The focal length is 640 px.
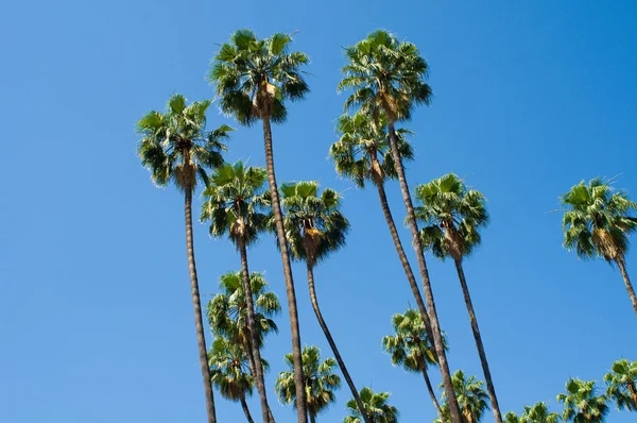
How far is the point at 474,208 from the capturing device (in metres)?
31.3

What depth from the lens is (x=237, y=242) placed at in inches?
1159

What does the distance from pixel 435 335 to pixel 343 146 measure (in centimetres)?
1313

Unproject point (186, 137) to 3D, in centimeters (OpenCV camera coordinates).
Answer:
(-550, -307, 2675)

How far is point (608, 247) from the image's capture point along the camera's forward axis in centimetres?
3081

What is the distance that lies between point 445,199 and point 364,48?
8219 millimetres

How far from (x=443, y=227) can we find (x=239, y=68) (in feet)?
40.2

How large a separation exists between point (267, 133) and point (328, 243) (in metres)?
9.35

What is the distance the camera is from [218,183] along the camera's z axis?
30359 millimetres

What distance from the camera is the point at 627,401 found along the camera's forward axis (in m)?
45.2

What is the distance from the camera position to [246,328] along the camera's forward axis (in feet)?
109

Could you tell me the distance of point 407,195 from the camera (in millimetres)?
24672

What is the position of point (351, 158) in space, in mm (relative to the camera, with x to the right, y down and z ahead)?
(1653, -2597, 31750)

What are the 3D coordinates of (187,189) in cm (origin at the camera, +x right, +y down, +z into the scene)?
(-535, -89, 2622)

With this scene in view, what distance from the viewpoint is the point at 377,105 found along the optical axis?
27062mm

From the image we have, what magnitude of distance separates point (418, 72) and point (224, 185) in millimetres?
10127

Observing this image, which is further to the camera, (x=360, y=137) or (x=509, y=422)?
(x=509, y=422)

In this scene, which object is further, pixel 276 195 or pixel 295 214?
pixel 295 214

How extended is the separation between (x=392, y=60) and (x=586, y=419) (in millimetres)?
34326

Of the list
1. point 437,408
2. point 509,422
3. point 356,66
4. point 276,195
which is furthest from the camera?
point 509,422

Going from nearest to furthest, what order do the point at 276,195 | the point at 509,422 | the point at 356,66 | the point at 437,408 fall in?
the point at 276,195, the point at 356,66, the point at 437,408, the point at 509,422

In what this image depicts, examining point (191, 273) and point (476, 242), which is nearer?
point (191, 273)

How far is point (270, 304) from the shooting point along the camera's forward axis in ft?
112
